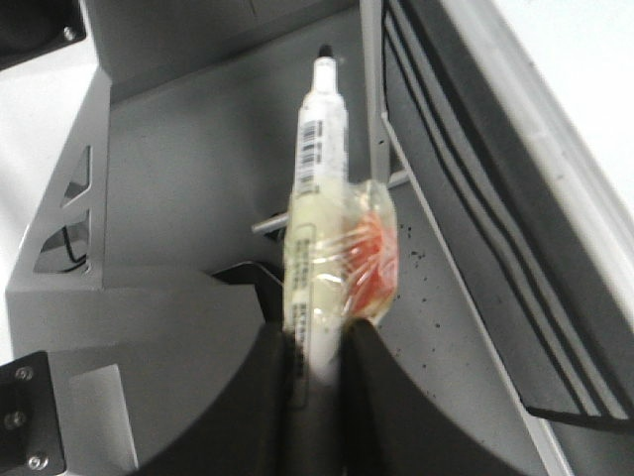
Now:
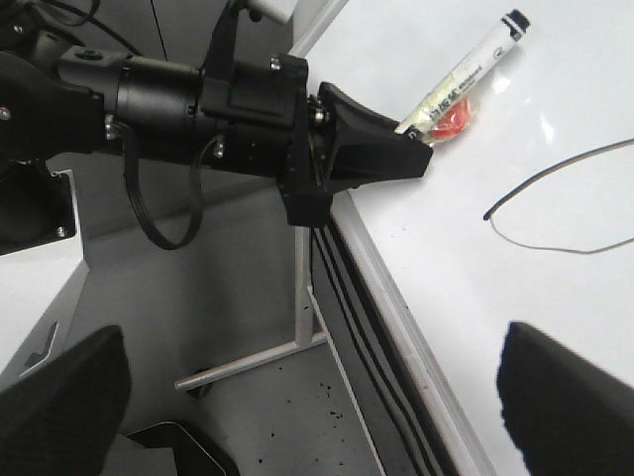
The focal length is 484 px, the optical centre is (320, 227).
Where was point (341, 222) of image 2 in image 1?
out of view
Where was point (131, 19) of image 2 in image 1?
out of view
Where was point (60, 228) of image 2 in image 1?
[67, 29]
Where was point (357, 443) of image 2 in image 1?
[439, 281]
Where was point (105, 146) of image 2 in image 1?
moved
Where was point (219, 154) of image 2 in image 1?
moved
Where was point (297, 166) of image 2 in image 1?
out of view
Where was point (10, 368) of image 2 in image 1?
[48, 198]
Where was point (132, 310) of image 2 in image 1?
[203, 158]
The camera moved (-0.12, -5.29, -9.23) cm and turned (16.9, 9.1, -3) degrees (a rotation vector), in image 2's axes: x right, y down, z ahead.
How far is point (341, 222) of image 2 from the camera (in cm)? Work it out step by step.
Match in image 1: out of view, so can't triangulate
Estimated depth: about 36.2 cm
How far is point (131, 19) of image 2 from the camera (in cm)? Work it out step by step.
Match in image 1: out of view, so can't triangulate
Estimated depth: about 87.0 cm
